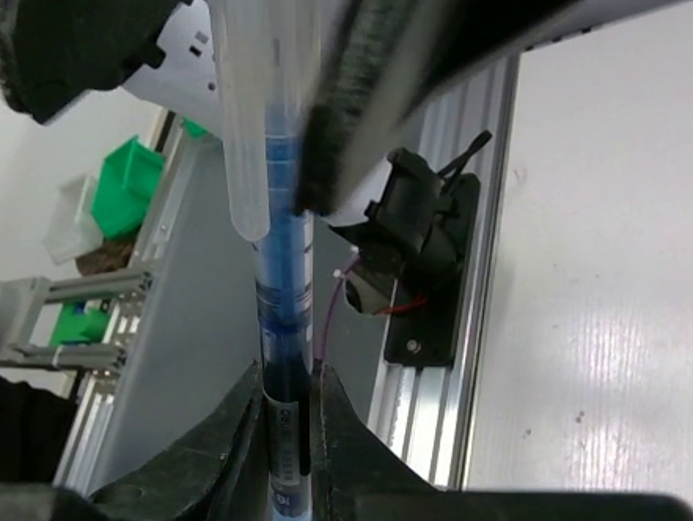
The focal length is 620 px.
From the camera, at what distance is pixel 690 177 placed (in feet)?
1.669

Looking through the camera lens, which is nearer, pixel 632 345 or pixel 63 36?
pixel 63 36

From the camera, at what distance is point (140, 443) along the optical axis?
0.740 metres

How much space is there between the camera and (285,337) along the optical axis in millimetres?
110

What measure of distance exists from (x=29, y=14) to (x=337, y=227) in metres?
0.431

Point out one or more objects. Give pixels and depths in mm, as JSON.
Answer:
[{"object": "dark blue pen", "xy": [286, 304], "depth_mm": 105}]

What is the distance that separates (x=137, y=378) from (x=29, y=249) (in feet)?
3.825

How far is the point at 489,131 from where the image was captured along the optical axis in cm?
64.6

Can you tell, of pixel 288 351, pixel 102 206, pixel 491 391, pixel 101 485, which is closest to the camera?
pixel 288 351

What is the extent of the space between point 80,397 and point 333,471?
36.30 inches

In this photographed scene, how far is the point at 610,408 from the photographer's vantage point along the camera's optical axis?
0.459m

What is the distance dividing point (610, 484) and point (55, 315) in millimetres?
905

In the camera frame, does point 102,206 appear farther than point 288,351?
Yes

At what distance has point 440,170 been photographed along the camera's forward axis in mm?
648

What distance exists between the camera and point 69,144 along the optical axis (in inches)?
73.44

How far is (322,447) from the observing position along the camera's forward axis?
9.1 centimetres

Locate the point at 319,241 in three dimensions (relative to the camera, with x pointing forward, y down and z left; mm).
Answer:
(714, -21, 31)

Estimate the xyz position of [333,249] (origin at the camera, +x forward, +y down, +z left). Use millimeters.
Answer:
(694, -12, 15)
